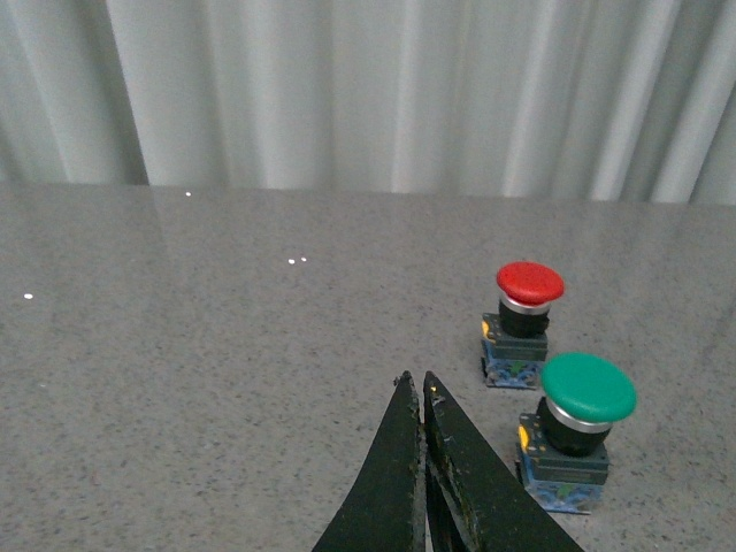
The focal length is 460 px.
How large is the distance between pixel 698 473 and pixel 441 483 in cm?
24.8

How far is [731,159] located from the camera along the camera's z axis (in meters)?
0.586

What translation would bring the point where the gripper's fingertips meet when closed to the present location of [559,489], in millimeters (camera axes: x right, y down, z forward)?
(81, 76, 112)

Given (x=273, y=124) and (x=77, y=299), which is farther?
(x=273, y=124)

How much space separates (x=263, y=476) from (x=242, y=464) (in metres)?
0.015

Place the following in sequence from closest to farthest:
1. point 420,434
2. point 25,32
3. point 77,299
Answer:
point 420,434, point 77,299, point 25,32

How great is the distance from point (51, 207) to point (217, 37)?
0.285m

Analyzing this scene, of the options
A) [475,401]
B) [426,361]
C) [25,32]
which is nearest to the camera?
[475,401]

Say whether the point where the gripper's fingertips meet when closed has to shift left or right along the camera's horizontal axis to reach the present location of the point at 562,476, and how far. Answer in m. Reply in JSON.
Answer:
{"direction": "right", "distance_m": 0.080}

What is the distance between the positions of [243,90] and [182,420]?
0.425 meters

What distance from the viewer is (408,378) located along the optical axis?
0.097 meters

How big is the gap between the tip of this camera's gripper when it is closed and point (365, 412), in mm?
184

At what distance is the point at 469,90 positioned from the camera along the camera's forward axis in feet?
1.783

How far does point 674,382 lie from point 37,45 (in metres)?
0.700

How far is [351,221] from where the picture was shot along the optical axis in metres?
0.522

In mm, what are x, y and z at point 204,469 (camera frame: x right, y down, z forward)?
(-86, 99, 241)

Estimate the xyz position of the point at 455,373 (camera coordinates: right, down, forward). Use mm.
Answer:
(59, 60, 307)

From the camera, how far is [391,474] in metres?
0.068

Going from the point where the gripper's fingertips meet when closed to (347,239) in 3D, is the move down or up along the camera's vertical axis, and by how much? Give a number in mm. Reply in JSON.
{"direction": "up", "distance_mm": 66}

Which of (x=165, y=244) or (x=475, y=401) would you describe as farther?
(x=165, y=244)

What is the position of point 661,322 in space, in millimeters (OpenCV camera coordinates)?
(233, 32, 361)

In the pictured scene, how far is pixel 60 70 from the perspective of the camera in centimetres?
53.2

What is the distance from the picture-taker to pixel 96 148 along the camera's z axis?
0.590 metres

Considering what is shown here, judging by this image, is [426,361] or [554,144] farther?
[554,144]

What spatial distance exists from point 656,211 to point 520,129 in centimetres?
19.9

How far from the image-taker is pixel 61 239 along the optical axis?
47.2 cm

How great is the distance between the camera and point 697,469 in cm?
24.6
